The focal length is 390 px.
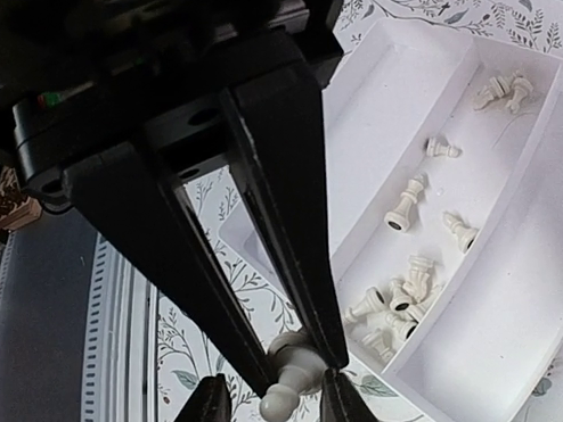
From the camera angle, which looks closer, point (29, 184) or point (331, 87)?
point (29, 184)

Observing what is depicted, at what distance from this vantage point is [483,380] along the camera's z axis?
0.686 feet

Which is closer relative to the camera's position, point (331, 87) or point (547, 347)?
point (547, 347)

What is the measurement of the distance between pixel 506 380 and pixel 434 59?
279 mm

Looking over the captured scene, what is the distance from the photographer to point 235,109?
0.081 m

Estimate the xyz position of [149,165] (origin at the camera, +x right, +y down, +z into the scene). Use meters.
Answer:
(-0.027, -0.009, 0.078)

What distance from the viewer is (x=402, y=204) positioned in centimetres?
28.1

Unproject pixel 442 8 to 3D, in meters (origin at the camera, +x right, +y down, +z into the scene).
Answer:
(0.175, -0.214, 0.353)

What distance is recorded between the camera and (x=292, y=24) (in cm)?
9.6

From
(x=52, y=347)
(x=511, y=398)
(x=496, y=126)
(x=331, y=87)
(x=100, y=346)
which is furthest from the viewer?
(x=52, y=347)

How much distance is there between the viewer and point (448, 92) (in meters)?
0.286

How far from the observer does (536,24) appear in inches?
11.26

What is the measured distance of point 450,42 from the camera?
0.303 metres

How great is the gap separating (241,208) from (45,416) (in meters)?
0.397

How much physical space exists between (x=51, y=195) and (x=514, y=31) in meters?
0.389

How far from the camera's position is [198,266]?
8.3 cm

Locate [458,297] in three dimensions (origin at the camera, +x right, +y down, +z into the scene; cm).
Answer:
(12.0, 5.9, 24.1)

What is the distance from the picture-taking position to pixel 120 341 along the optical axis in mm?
387

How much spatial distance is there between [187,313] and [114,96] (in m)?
0.051

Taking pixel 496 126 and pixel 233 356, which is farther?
pixel 496 126

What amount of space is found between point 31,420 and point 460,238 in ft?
1.874

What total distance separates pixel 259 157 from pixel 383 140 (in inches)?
10.35

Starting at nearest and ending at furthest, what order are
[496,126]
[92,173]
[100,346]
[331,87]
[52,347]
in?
[92,173], [496,126], [331,87], [100,346], [52,347]
